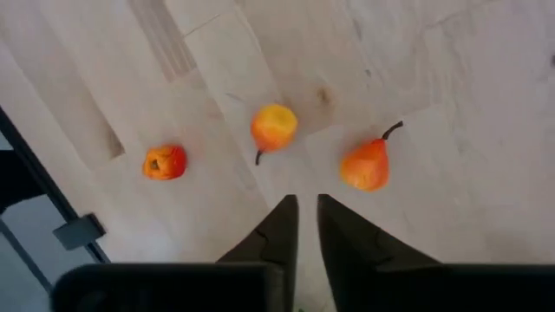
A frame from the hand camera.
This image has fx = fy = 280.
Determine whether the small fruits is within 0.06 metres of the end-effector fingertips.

No.

